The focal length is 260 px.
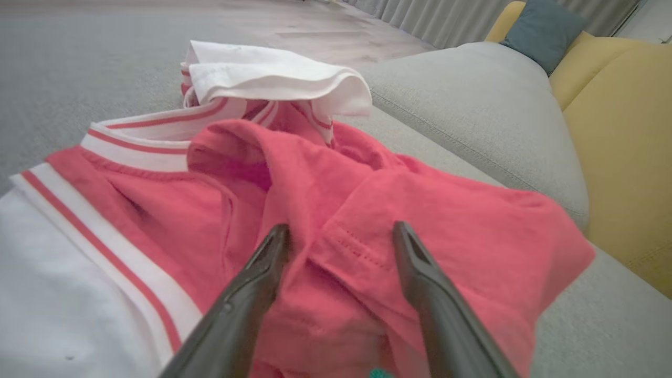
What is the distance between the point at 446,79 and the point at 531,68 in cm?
134.8

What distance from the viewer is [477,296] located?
3.35 inches

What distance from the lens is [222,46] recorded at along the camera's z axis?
7.43 inches

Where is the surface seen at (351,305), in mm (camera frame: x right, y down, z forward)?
(6, 36, 97)

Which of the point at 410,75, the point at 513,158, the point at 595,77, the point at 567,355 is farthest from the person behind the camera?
the point at 595,77

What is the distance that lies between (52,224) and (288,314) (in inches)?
4.54

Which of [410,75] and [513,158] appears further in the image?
[410,75]

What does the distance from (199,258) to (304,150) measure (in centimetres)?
7.0

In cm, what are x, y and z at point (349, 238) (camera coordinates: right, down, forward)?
(0.5, 1.1, 10.1)

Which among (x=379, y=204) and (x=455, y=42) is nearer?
(x=379, y=204)

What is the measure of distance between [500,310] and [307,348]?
6.7cm

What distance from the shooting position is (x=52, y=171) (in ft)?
0.386

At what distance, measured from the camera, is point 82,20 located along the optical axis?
0.287 m

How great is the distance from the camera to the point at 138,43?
27.0 cm

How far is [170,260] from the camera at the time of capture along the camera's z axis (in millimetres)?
119

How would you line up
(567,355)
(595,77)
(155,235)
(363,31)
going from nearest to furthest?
(155,235)
(567,355)
(595,77)
(363,31)

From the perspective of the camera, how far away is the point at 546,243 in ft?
0.301

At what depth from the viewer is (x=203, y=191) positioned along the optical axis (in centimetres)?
14.6

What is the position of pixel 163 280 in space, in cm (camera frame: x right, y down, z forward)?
(-7.4, 3.0, 10.9)

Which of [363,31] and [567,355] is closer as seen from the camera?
[567,355]

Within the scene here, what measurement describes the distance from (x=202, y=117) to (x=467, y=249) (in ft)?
0.550

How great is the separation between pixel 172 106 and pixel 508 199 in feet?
0.791

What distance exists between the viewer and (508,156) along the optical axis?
451mm
